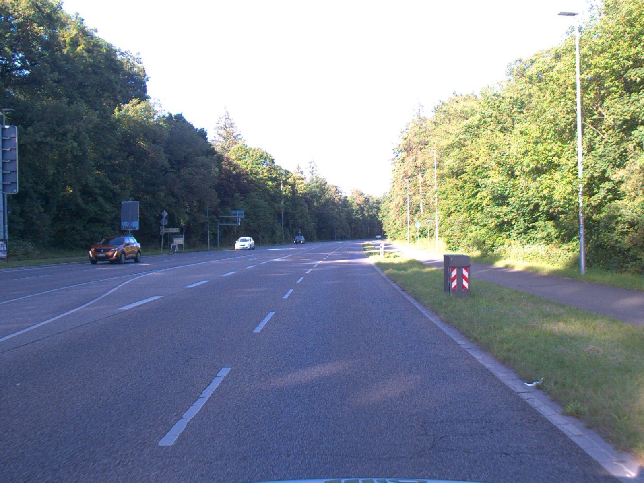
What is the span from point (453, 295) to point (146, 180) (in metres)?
62.4

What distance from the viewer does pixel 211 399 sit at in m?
6.40

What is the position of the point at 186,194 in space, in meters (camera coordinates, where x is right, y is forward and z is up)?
(-15.06, 72.51, 4.95)

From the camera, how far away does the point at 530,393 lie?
21.8 ft

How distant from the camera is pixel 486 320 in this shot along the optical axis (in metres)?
11.4

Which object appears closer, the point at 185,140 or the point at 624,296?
the point at 624,296

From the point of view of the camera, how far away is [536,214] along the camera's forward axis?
3278 cm

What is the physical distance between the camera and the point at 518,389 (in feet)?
22.3

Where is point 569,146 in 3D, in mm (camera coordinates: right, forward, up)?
(8800, 22842, 3219)

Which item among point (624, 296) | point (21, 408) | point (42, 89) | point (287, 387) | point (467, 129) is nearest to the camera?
point (21, 408)

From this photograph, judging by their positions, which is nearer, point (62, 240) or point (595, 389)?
point (595, 389)

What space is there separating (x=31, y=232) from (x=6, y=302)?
3189 cm

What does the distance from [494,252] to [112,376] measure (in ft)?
102

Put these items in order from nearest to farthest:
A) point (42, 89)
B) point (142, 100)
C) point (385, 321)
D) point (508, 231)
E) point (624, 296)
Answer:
point (385, 321)
point (624, 296)
point (508, 231)
point (42, 89)
point (142, 100)

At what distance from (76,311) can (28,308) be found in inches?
56.4

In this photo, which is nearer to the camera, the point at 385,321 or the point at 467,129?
the point at 385,321

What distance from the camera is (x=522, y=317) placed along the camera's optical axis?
1201 cm

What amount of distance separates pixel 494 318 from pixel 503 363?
3718 millimetres

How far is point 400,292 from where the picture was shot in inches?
738

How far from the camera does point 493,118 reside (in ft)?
161

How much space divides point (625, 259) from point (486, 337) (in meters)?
13.3

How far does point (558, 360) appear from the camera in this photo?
764cm

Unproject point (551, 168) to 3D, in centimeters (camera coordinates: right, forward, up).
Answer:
(841, 2353, 256)
